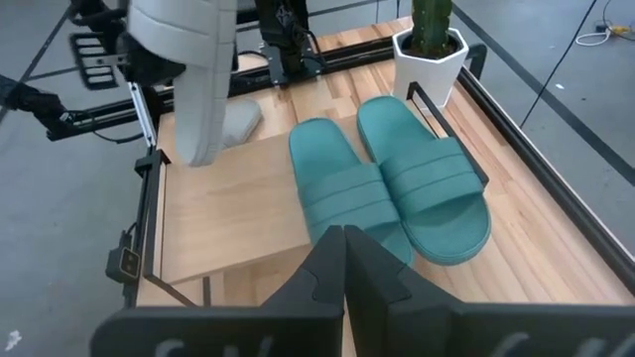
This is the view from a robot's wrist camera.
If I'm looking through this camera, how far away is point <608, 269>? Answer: Approx. 471 millimetres
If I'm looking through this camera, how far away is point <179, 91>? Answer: Approx. 329 millimetres
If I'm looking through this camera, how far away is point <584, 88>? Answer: Approx. 1927 millimetres
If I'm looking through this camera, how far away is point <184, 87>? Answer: Approx. 319 millimetres
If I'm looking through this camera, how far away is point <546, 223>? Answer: Approx. 518 millimetres
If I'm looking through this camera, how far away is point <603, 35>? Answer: Approx. 2191 millimetres
